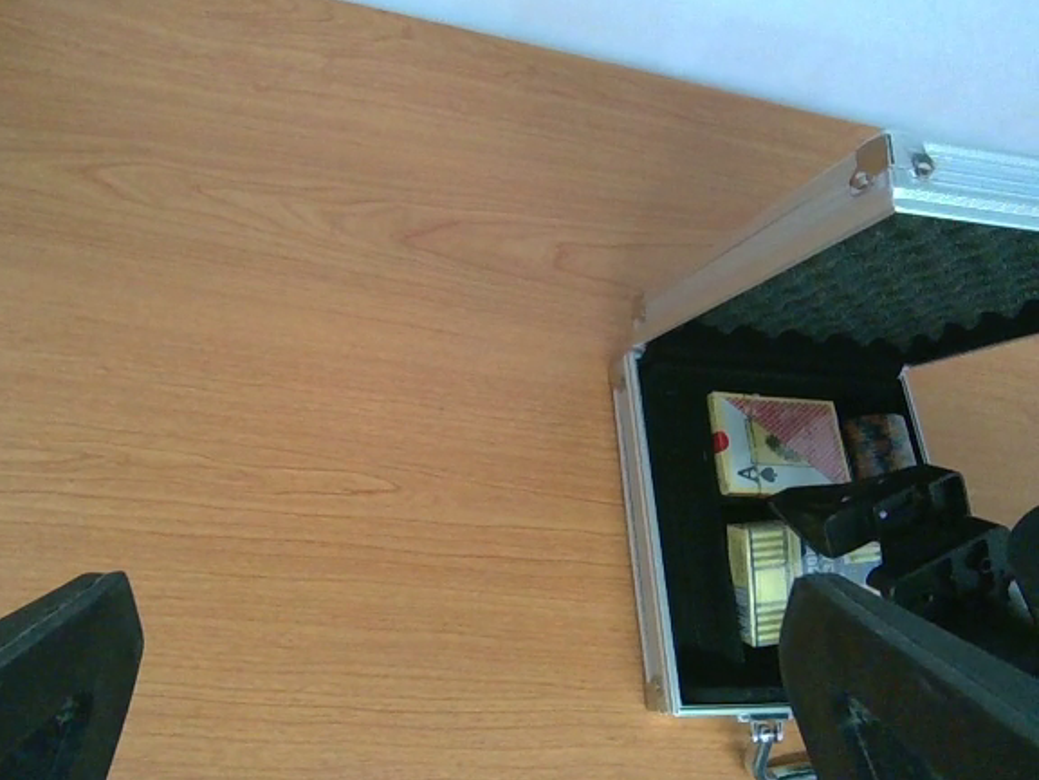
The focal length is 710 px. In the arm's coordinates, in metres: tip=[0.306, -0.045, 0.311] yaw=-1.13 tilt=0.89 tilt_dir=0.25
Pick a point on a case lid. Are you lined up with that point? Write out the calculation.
Case lid: at (904, 253)
Where the gripper would land if lowered straight down: (325, 668)
Gap right in the picture: about 0.212 m
Gap up in the picture: about 0.154 m
Picture right, in the arm's axes = (cos(yaw), sin(yaw)) = (cos(-1.13), sin(-1.13)) = (0.427, -0.904)
Picture up, in the arm's axes = (-sin(yaw), cos(yaw)) = (0.904, 0.427)
Move = gap right * picture right + gap up * picture up = 0.212 * (0.427, -0.904) + 0.154 * (0.904, 0.427) = (0.230, -0.126) m
Target = tip + move = (0.306, -0.045) + (0.230, -0.126) = (0.536, -0.171) m
Length of the move = sqrt(0.230^2 + (-0.126)^2) = 0.262 m
Lined up (within 0.02 m)? 0.262 >= 0.02, so no
